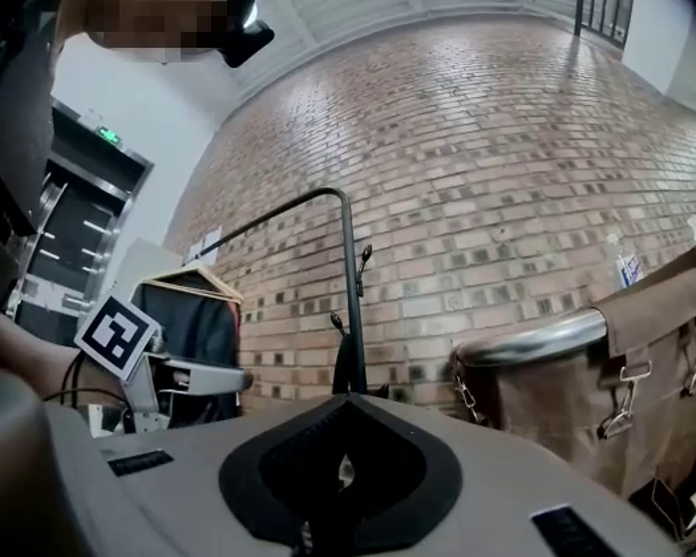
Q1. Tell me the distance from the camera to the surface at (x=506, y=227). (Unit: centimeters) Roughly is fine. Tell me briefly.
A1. Close to 55 cm.

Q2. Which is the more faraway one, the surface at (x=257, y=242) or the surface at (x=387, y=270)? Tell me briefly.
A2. The surface at (x=257, y=242).

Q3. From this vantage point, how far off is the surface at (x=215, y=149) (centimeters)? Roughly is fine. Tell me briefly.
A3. The camera is 239 cm from the surface at (x=215, y=149).

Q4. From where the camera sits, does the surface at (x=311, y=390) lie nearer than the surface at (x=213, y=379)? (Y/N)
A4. N

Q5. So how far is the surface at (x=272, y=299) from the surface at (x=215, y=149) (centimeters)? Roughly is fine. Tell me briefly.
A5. 302 cm

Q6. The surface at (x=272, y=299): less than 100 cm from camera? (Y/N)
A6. Y

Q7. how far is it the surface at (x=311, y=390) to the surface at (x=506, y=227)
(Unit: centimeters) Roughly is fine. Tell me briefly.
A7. 85 cm or so.

